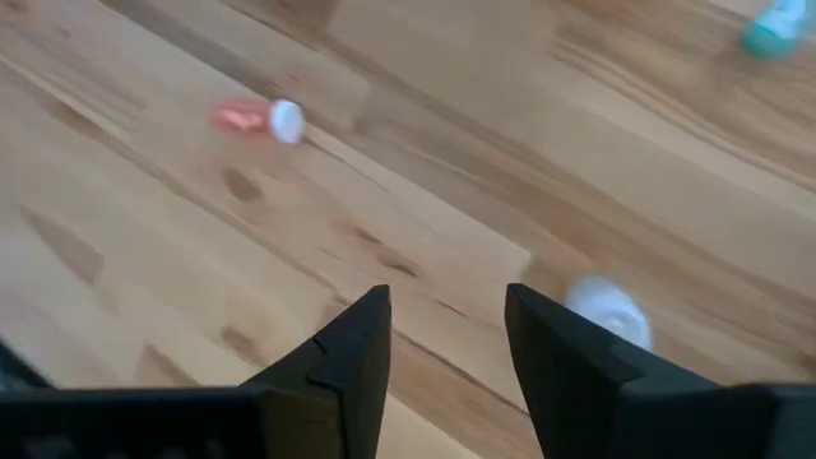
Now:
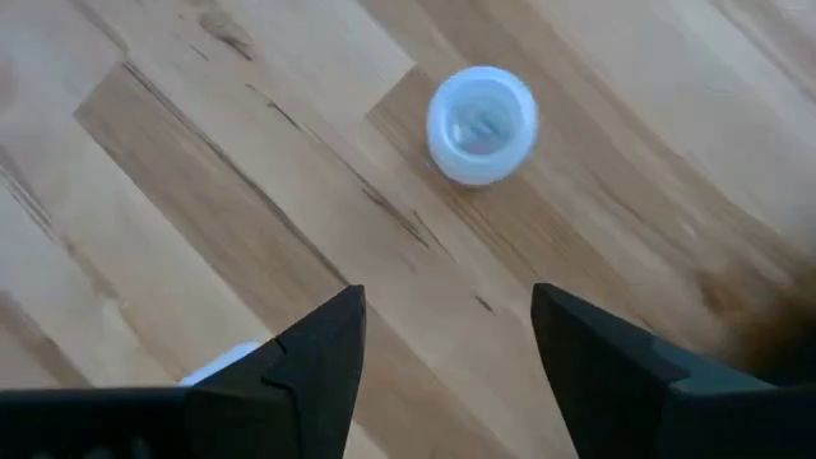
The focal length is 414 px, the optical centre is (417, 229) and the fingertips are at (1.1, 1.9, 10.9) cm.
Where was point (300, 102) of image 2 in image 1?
[458, 297]
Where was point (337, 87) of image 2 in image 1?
[482, 282]
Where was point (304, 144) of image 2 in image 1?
[469, 324]
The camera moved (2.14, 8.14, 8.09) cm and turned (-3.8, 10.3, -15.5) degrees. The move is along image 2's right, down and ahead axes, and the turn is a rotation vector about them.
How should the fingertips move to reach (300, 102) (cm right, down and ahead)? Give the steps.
In image 1: (458, 297)
Lens distortion: small
Without the rotation = (458, 297) rotated by (3.8, -10.3, 15.5) degrees = (368, 268)
Disparity in y = 268 - 102 = 166 px
Pixels from centre = 268 - 229 = 39 px
Depth = (focal length * move down - pixels from centre * move ahead) / disparity = (414 * 8.14 - 39 * 8.09) / 166 = (3369.96 - 315.51) / 166 = 3054.45 / 166 = 18.4 cm
Right of the camera = (x - centre x) * depth / focal length = (300 - 417) * 18.4 / 414 = -5.2 cm
Down from the camera = (y - centre y) * depth / focal length = (102 - 229) * 18.4 / 414 = -5.6 cm
From the fingertips = (right, down, depth) - fingertips = (-5.2, -5.6, 18.4) - (1.1, 1.9, 10.9) = (-6.3, -7.5, 7.5) cm
Between the fingers? no
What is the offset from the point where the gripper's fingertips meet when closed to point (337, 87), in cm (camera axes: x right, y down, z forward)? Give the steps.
In image 1: (482, 282)
Lens distortion: small
Without the rotation = (482, 282) rotated by (3.8, -10.3, 15.5) degrees = (395, 259)
Disparity in y = 259 - 87 = 172 px
Pixels from centre = 259 - 229 = 30 px
Depth = (focal length * move down - pixels from centre * move ahead) / disparity = (414 * 8.14 - 30 * 8.09) / 172 = (3369.96 - 242.7) / 172 = 3127.26 / 172 = 18.2 cm
Right of the camera = (x - centre x) * depth / focal length = (337 - 417) * 18.2 / 414 = -3.5 cm
Down from the camera = (y - centre y) * depth / focal length = (87 - 229) * 18.2 / 414 = -6.2 cm
From the fingertips = (right, down, depth) - fingertips = (-3.5, -6.2, 18.2) - (1.1, 1.9, 10.9) = (-4.6, -8.1, 7.3) cm
Between the fingers? no
